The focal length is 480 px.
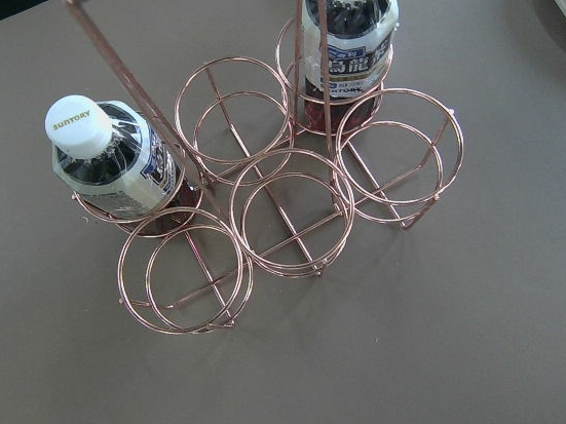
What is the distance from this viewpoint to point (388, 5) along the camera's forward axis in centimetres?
28.6

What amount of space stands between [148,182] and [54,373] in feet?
0.790

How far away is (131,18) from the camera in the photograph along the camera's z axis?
0.509 m

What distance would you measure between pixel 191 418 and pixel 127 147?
0.831ft

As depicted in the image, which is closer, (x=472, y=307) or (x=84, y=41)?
(x=472, y=307)

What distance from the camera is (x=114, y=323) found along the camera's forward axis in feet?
1.415

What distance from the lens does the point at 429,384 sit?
0.402 metres

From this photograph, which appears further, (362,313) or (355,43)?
(362,313)

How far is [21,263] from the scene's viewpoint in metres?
0.451

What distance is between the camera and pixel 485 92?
46.1cm

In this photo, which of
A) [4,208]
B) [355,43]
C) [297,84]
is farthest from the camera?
[4,208]

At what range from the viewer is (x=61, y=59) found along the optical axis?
0.503 meters

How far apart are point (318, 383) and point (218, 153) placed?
23.1cm

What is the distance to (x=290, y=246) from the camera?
0.438 m

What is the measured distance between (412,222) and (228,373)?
0.677 ft

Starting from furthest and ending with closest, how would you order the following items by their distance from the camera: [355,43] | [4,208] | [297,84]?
[4,208] → [297,84] → [355,43]

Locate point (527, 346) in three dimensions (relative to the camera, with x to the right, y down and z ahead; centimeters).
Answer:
(20.3, 11.2, 40.4)

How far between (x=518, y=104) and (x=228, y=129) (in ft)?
0.907

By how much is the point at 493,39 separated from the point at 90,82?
41.0 cm

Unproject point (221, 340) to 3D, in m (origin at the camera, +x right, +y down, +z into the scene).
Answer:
(-0.054, 0.113, 0.422)

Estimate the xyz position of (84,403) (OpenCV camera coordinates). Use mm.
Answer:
(-174, 169, 416)

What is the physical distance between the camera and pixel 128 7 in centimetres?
51.3

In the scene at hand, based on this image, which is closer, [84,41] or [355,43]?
[355,43]
